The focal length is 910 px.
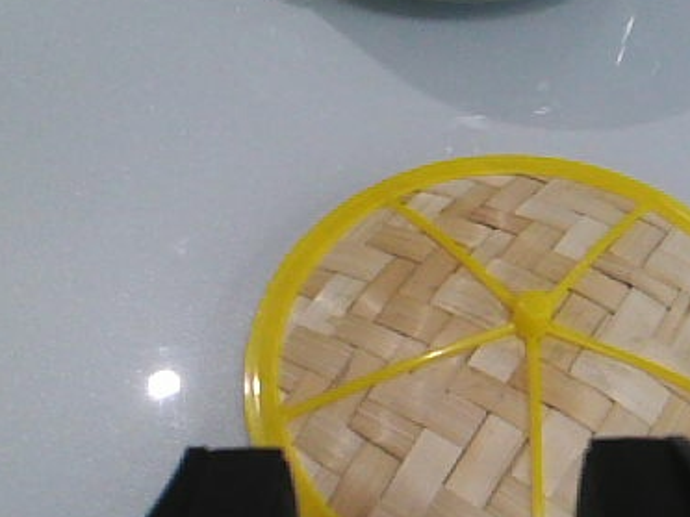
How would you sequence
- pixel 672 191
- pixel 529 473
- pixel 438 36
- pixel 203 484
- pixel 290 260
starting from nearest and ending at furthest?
pixel 203 484
pixel 529 473
pixel 290 260
pixel 672 191
pixel 438 36

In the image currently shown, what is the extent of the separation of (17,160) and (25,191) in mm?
21

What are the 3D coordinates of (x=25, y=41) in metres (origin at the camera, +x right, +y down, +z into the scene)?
(-0.170, -0.116, 0.509)

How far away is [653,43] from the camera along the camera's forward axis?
0.49m

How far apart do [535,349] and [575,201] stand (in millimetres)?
91

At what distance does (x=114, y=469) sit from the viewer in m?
0.35

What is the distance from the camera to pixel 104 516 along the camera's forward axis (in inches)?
13.34

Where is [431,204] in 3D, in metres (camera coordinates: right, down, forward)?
(0.037, -0.023, 0.393)

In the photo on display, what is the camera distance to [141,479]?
348 mm

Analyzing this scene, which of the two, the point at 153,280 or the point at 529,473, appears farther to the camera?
the point at 153,280

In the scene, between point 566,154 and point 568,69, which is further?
point 568,69

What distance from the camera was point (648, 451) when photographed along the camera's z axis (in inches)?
4.10

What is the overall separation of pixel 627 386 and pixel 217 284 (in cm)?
18.0

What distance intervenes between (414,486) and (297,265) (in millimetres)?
113

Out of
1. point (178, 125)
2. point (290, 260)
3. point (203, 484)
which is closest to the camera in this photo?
point (203, 484)

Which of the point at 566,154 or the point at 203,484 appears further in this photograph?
the point at 566,154

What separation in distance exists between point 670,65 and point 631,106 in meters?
0.04

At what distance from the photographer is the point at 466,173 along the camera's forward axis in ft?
1.35

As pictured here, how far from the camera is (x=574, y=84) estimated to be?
1.561 ft

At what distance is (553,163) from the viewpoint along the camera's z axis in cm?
41.3

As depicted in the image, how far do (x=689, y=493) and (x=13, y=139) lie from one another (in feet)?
1.39

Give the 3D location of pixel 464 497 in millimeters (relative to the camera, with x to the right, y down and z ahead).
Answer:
(40, 80, 303)

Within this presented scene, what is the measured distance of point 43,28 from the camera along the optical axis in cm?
51.6
